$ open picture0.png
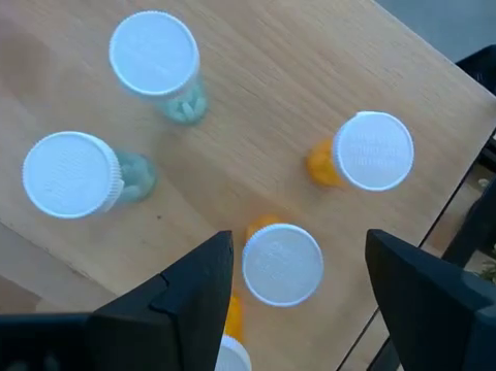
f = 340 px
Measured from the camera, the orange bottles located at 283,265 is 11 centimeters away.
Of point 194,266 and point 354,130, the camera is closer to point 194,266.
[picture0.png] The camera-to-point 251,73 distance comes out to 17 centimeters.
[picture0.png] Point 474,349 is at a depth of 6 centimeters.
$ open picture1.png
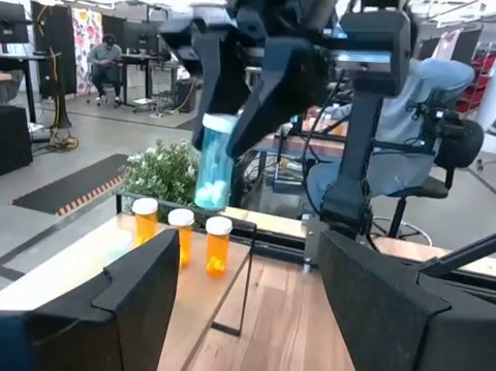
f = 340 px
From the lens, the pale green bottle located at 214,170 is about 21 centimeters away.
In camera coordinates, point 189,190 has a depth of 55 centimeters.
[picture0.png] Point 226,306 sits 9 centimeters from the camera.
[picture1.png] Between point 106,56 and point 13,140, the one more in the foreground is point 13,140.
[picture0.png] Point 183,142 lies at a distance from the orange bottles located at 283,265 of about 9 centimeters.
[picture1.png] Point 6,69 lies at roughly 336 centimeters from the camera.
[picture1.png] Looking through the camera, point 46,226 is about 226 centimeters away.
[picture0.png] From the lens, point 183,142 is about 16 centimeters away.
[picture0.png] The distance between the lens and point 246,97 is 17 centimeters.
